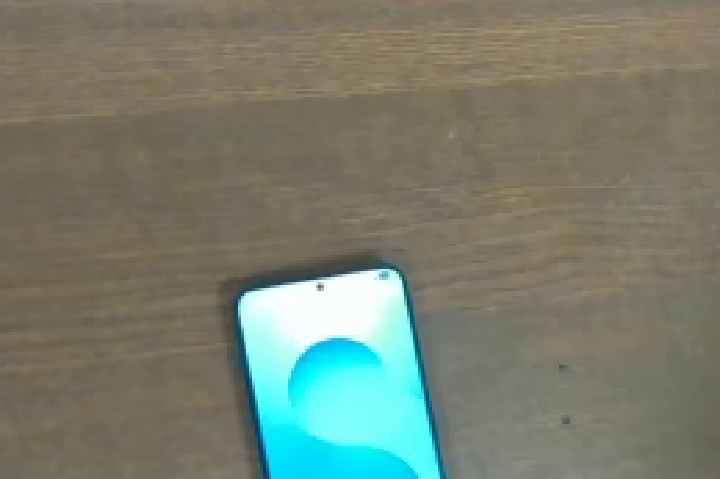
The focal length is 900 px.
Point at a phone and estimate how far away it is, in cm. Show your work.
Pixel: (328, 339)
Opposite edges: (266, 475), (435, 442)
Span in the image = sqrt((435 - 266)^2 + (475 - 442)^2) = 172 px
Actual span: about 7.3 cm
Distance = focal length * actual span / span in the image = 900 * 7.3 / 172 = 38.2 cm
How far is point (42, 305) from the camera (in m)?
0.368
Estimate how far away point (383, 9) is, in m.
0.415
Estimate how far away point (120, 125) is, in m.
0.382
